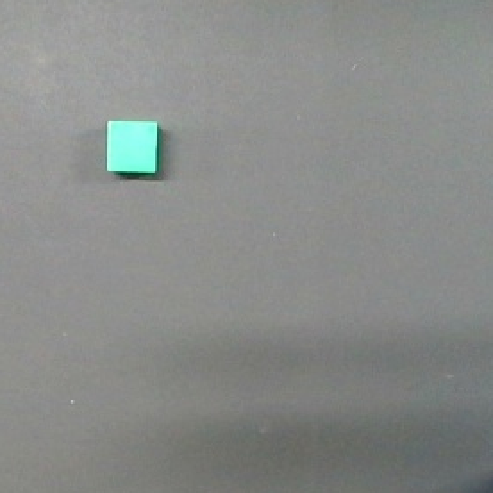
Q1. What gripper opening do I need for the green cube seen at x=131, y=140 in centimetres? Roughly is fine. Digits only.
A1. 3

Q2. From the camera, how far is the green cube seen at x=131, y=140 in centimetres? Roughly is fine. Digits only.
A2. 50

